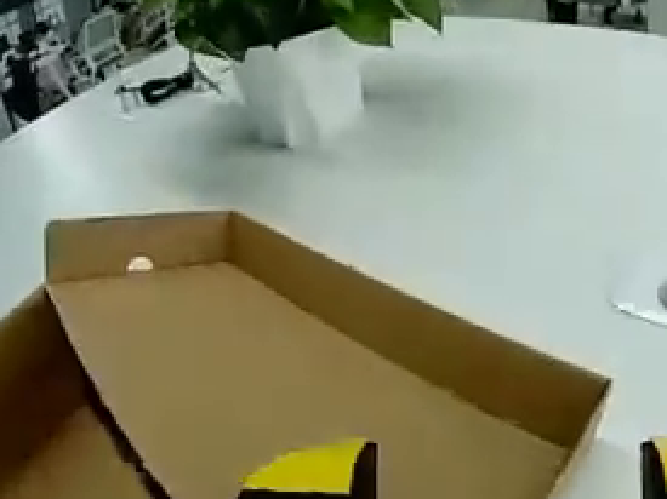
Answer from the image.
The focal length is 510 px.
estimated 3D distance, the spot at pixel 132,439 to the spot at pixel 369,291 (centimetres) ... 15.3
viewer distance to the spot at pixel 520,277 (centimetres) ... 31.6
measured distance the spot at pixel 520,277 to the spot at pixel 622,485 (centimetres) ... 15.9
3D distance between the spot at pixel 88,136 and the spot at pixel 367,282 (centimetres) ... 86.6
the spot at pixel 132,439 depth from viewpoint (centimetres) ... 18.5
viewer distance to the spot at pixel 367,282 (centimetres) ... 28.4
the spot at pixel 88,136 vs the spot at pixel 178,318 nearer ... spot at pixel 178,318
the spot at pixel 622,485/the spot at pixel 369,291 closer to camera ... spot at pixel 622,485
